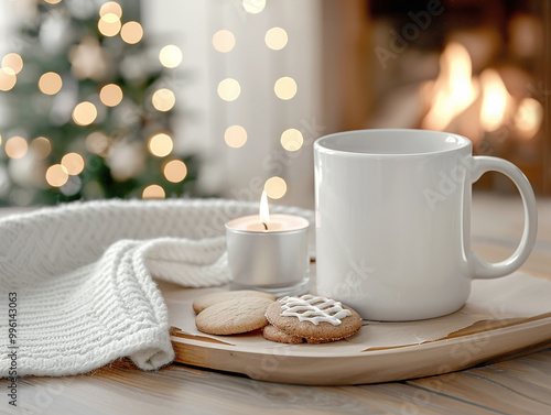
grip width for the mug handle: 4.0 centimeters.
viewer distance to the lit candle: 58.5 centimeters.
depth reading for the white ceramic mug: 52.8 centimeters.
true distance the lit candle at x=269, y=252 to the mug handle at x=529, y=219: 14.8 centimeters.
